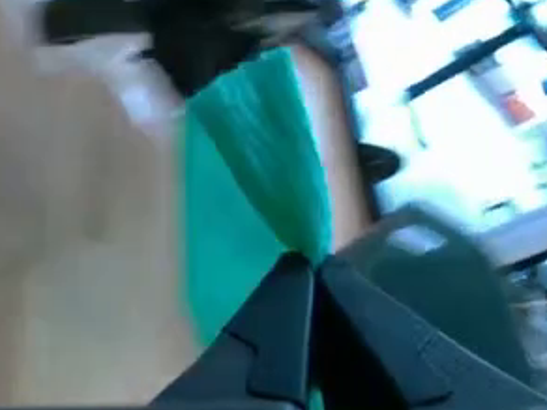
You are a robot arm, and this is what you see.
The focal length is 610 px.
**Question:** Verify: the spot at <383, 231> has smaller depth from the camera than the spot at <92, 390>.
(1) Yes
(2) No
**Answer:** 2

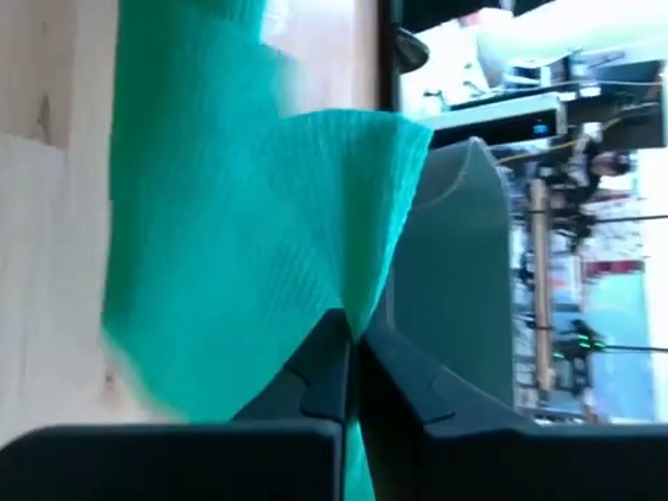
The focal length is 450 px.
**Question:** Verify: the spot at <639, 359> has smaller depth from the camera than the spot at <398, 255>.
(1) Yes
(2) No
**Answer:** 2

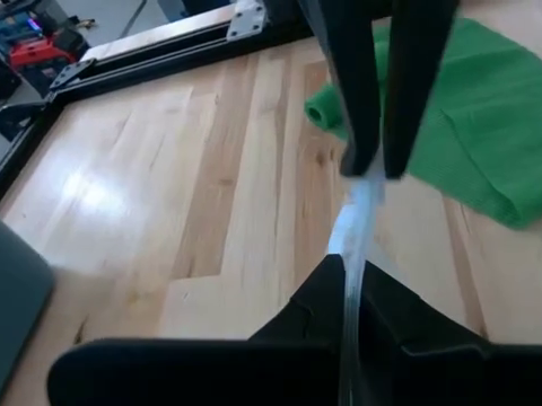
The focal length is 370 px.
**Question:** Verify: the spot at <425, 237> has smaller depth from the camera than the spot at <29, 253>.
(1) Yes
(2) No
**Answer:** 1

